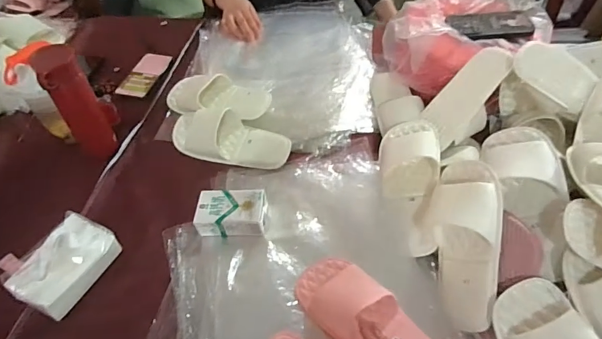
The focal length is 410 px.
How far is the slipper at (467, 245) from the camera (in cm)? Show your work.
Edges: (467, 159), (467, 331)
Real span across the view: about 24.9 cm
Span in the image = 331 - 159 = 172 px
Distance from the camera = focal length * real span / span in the image = 410 * 24.9 / 172 = 59.4 cm
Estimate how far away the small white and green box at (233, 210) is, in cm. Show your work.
Edges: (194, 214), (265, 212)
Real span across the view: about 11.7 cm
Span in the image = sqrt((265 - 194)^2 + (214 - 212)^2) = 71 px
Distance from the camera = focal length * real span / span in the image = 410 * 11.7 / 71 = 67.6 cm
